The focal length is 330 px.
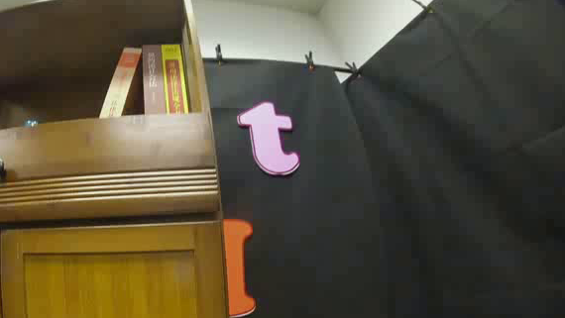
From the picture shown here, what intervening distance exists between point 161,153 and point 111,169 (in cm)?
6.8

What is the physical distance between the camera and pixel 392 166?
42.63 inches

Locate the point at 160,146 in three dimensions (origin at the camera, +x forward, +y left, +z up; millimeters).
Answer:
(384, 154, 21)

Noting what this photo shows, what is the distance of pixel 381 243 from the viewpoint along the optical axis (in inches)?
39.65

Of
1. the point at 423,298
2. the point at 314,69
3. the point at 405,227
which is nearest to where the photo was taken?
the point at 423,298

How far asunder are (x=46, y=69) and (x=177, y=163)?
0.67 m

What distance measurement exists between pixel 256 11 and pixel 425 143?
206.9 cm

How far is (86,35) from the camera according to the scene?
0.64m

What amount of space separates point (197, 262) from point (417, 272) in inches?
31.52

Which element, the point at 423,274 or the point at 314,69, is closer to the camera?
the point at 423,274

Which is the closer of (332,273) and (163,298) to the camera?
(163,298)

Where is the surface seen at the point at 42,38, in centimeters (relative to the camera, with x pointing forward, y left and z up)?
(58.7, 54.9, 39.5)

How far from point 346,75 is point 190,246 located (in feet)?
4.24

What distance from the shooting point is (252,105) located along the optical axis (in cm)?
112.7

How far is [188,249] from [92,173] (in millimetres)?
161

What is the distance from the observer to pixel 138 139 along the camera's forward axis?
37.9 cm

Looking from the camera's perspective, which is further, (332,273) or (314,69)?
(314,69)

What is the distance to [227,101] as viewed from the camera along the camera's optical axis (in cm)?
110.3

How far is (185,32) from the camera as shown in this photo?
0.62m

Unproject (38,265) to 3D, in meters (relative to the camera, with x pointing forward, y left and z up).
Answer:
(0.267, 0.279, -0.137)

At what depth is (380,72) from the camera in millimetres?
1211

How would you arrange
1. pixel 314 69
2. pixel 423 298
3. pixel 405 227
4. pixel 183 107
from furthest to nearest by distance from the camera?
1. pixel 314 69
2. pixel 405 227
3. pixel 423 298
4. pixel 183 107

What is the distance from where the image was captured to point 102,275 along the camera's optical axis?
292 millimetres
